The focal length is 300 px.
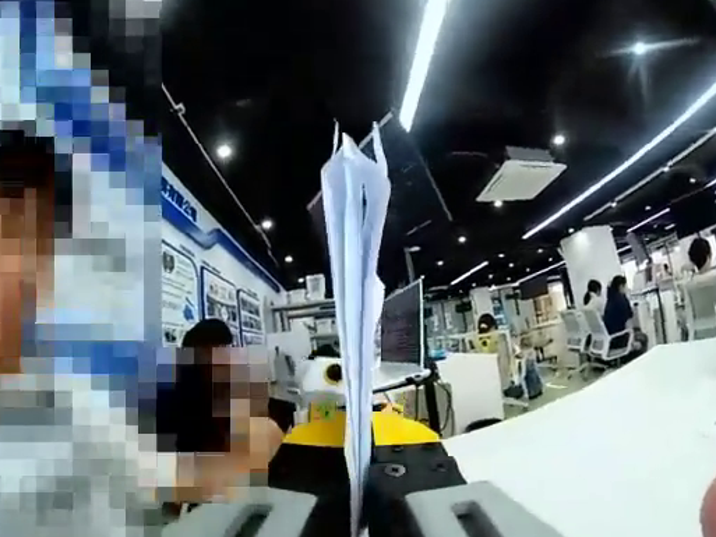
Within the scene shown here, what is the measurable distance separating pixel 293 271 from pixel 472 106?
3.97 m

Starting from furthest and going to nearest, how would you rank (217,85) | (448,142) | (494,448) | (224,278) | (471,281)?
(471,281) > (224,278) > (448,142) > (217,85) > (494,448)

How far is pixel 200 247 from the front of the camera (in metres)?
2.64

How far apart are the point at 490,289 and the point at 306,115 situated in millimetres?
4025

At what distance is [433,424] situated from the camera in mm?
833

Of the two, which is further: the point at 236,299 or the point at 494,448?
the point at 236,299

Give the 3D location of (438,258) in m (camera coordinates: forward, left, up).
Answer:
(4.923, -1.390, 0.175)

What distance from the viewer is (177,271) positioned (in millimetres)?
2151

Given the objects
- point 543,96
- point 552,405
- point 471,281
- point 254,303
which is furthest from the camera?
point 471,281

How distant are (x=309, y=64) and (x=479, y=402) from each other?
276.7 centimetres

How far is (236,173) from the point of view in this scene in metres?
2.87

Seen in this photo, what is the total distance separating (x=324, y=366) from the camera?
1.111 ft

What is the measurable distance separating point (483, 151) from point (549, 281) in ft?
10.11

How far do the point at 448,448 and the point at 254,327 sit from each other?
3.88 metres

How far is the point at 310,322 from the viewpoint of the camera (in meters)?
4.95

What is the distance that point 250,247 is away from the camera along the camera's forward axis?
4187 mm

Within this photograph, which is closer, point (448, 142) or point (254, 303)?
point (448, 142)

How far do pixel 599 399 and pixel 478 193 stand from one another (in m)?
3.27

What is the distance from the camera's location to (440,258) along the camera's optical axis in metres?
4.92

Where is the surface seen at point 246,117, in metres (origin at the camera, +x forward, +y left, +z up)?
(2.189, 0.969, 1.324)

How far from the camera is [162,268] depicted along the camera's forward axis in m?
1.91

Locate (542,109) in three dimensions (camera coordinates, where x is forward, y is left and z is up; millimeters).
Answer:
(2200, -1835, 1625)
